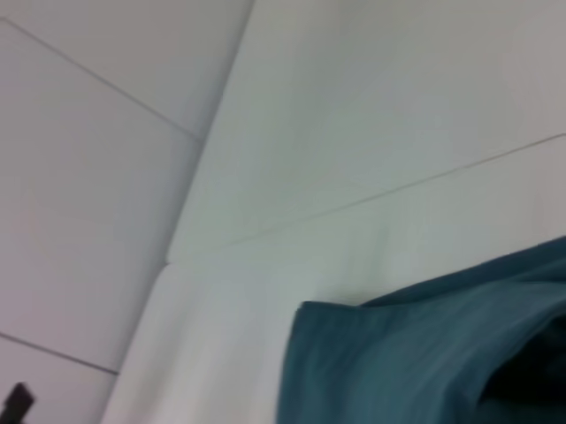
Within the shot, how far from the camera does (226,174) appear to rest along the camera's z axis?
0.742 meters

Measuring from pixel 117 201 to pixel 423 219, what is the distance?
50.4 cm

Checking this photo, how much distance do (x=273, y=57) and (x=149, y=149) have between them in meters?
0.234

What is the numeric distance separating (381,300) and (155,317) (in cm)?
41.0

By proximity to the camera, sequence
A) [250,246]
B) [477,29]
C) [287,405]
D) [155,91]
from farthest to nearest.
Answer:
[155,91], [250,246], [477,29], [287,405]

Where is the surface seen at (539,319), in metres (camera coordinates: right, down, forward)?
(0.117, 0.049, 0.252)

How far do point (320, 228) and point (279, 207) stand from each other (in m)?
0.091

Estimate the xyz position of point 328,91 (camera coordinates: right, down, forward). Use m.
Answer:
(0.046, -0.141, 0.616)

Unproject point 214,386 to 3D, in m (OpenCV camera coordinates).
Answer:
(-0.072, 0.168, 0.523)

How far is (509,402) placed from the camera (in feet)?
0.882

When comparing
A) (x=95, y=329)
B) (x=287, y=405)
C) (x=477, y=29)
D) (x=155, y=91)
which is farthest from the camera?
(x=155, y=91)

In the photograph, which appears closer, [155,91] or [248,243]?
[248,243]

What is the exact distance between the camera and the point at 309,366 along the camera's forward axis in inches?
15.48

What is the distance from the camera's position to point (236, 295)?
569 millimetres

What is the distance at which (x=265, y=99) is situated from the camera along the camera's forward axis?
755 mm

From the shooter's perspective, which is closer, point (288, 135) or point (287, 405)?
point (287, 405)

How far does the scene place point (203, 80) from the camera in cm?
91.1

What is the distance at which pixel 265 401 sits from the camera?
0.450m

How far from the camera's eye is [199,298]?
63.4 centimetres

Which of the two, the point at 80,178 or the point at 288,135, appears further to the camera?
the point at 80,178

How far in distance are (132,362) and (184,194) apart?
0.872ft

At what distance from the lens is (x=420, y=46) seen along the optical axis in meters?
0.511

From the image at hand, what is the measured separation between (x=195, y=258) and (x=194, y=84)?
0.341 m
